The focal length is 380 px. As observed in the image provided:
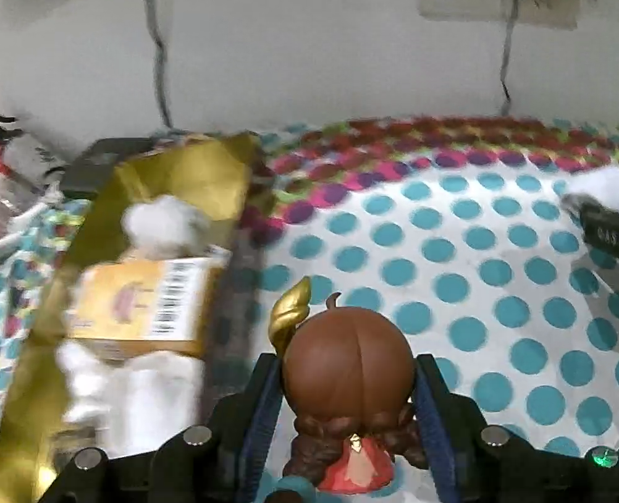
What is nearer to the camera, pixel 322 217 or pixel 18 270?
pixel 322 217

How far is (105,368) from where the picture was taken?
19.7 centimetres

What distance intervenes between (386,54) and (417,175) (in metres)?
0.139

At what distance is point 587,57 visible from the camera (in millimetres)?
287

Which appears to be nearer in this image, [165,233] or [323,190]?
[165,233]

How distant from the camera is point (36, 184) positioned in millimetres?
421

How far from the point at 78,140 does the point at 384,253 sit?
1.557ft

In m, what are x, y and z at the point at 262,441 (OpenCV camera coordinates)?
(-0.013, 0.047, 0.085)

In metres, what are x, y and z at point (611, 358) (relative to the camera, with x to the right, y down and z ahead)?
(0.183, 0.065, 0.171)

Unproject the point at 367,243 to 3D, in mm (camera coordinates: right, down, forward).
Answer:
(42, -6, 275)

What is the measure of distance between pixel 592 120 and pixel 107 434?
524 millimetres

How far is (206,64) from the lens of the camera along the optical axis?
0.377 meters

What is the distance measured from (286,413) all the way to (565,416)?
159 mm

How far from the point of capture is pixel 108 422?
0.481 feet

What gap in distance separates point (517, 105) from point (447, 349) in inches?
11.99

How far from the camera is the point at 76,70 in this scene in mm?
384

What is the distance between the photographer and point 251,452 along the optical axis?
7.4cm

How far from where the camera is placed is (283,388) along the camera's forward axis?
107mm

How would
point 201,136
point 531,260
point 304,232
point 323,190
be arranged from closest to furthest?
point 531,260
point 304,232
point 323,190
point 201,136

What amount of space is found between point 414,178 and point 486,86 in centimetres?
15.3

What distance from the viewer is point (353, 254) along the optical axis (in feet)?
0.886

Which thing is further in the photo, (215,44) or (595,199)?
(215,44)

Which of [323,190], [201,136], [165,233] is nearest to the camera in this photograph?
[165,233]
